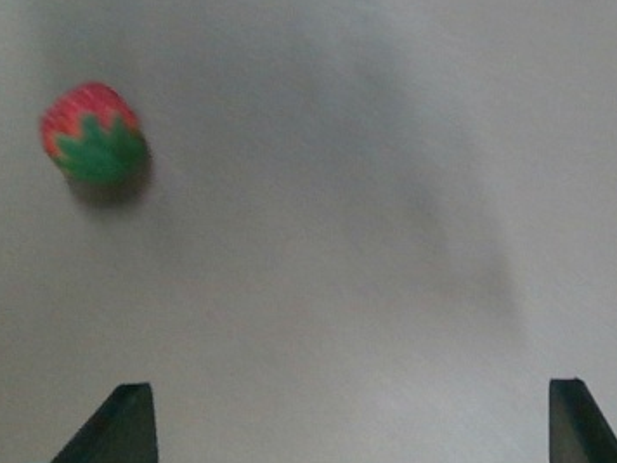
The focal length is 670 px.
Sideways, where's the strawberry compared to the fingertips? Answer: Roughly 8.8 cm left for the strawberry.
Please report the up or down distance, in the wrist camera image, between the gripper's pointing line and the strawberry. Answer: I'd say 5.8 cm up.
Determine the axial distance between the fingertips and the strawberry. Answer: 5.9 cm more.
